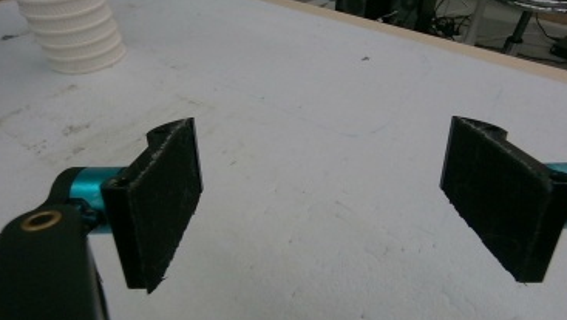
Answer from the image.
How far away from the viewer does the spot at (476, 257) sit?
194 mm

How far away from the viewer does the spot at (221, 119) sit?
297 mm

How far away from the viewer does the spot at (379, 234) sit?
209 mm

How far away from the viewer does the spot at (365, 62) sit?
364 mm

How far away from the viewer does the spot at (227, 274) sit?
193 mm

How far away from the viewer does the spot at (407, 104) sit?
306 mm

